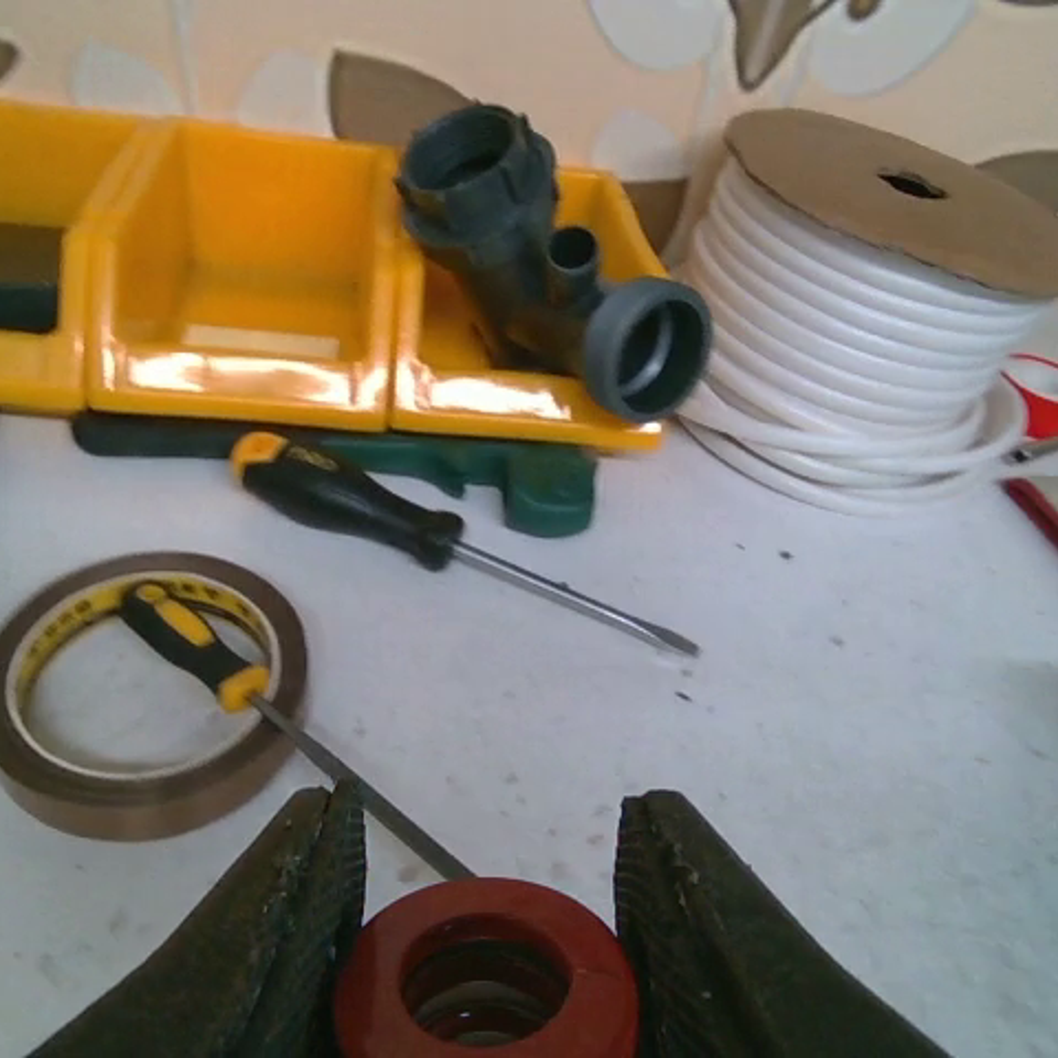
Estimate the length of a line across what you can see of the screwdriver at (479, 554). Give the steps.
Real size ~ 18.9 cm
Edges: (231, 455), (679, 634)
Size in pixels = sqrt((679 - 231)**2 + (634 - 455)**2) = 482 px
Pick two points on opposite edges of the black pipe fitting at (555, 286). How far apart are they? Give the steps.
Real size ~ 16.1 cm
Edges: (412, 141), (675, 408)
Size in pixels = sqrt((675 - 412)**2 + (408 - 141)**2) = 375 px
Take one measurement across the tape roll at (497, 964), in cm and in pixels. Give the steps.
Real size ~ 2.7 cm
Edges: (344, 968), (629, 968)
Size in pixels = 629 - 344 = 285 px
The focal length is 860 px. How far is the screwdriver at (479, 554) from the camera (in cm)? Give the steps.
Distance = focal length * real size / size in pixels = 860 * 18.9 / 482 = 33.7 cm
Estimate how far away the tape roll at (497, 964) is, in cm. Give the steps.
Distance = focal length * real size / size in pixels = 860 * 2.7 / 285 = 8.1 cm
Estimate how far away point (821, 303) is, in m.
0.355
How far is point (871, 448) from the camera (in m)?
0.383
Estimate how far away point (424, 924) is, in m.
0.086
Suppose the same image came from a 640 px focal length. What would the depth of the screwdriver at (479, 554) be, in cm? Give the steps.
Distance = focal length * real size / size in pixels = 640 * 18.9 / 482 = 25.1 cm
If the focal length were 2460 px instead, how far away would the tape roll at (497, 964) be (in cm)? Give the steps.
Distance = focal length * real size / size in pixels = 2460 * 2.7 / 285 = 23.3 cm
